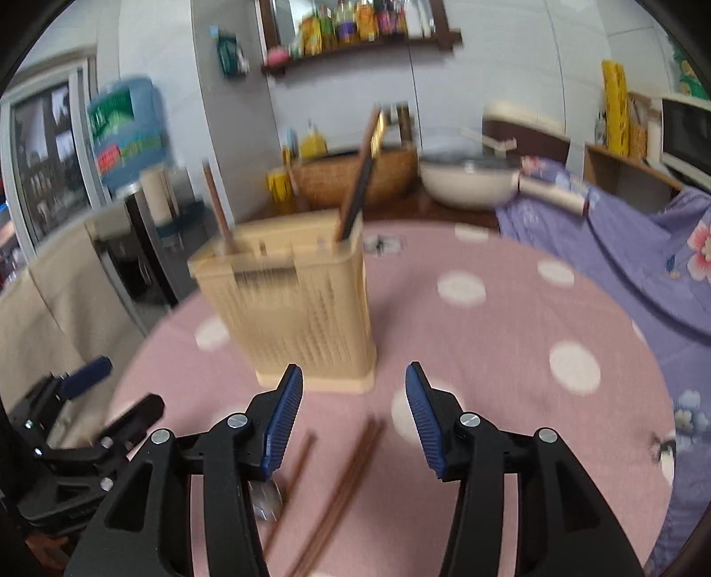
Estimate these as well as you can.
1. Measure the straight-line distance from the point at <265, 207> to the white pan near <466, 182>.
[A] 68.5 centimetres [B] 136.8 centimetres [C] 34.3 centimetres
A
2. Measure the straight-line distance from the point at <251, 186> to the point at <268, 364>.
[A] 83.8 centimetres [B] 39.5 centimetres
A
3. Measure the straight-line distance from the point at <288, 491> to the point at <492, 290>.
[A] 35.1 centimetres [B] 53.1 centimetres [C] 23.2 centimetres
A
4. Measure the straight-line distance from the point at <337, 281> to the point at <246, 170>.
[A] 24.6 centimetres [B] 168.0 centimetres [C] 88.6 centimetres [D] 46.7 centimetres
C
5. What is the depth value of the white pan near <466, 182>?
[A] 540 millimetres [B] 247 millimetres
A
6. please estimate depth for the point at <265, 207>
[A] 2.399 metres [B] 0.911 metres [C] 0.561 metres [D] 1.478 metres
B
